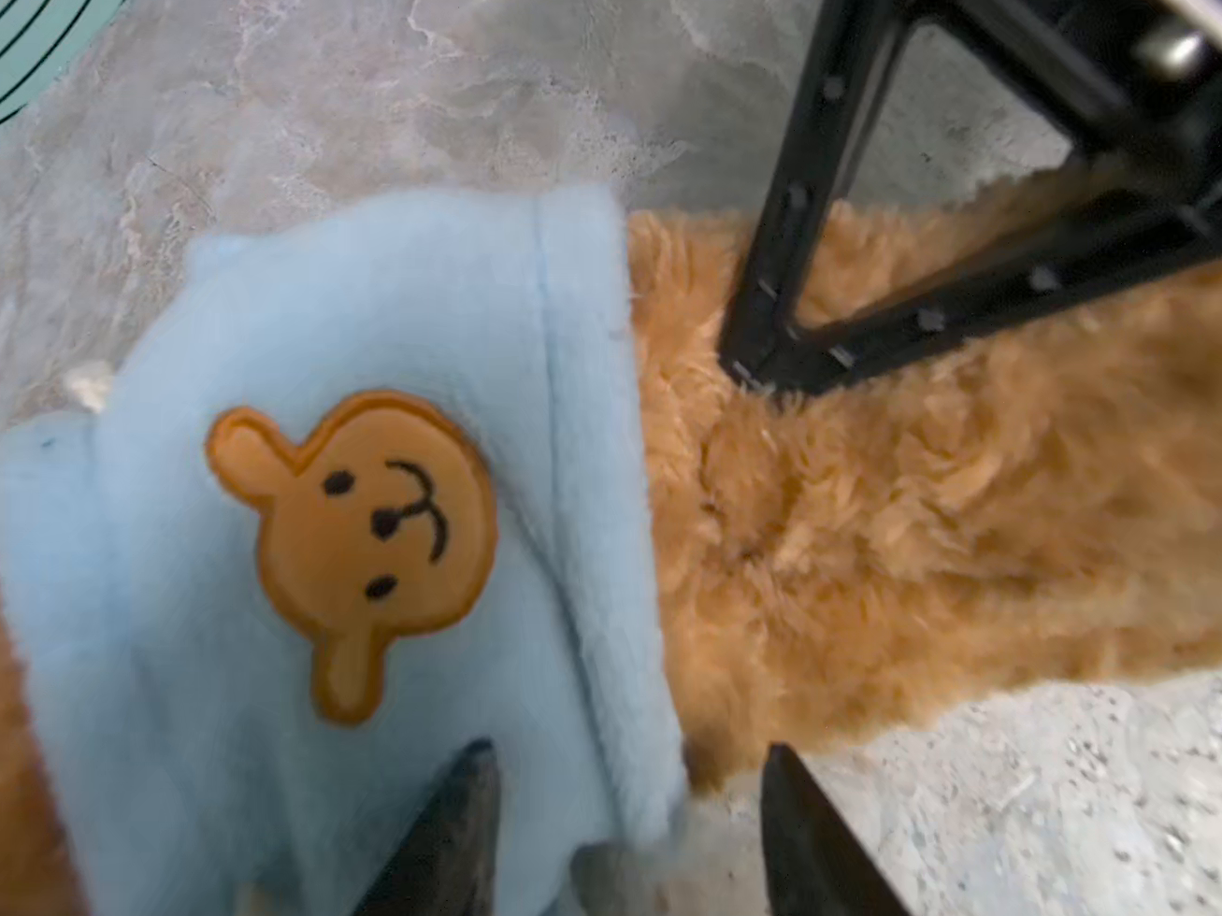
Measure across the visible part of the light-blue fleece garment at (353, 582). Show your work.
Physical span ≈ 8.6 cm
Opposite edges: (5, 621), (650, 550)
Span in the image = sqrt((650 - 5)^2 + (621 - 550)^2) = 649 px
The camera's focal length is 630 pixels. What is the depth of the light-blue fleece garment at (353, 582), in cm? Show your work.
Distance = focal length * physical span / span in the image = 630 * 8.6 / 649 = 8.3 cm
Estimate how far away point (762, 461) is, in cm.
11.2
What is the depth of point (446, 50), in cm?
28.1
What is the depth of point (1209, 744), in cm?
13.3
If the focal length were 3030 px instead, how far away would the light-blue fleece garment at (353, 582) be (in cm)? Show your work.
Distance = focal length * physical span / span in the image = 3030 * 8.6 / 649 = 40.2 cm
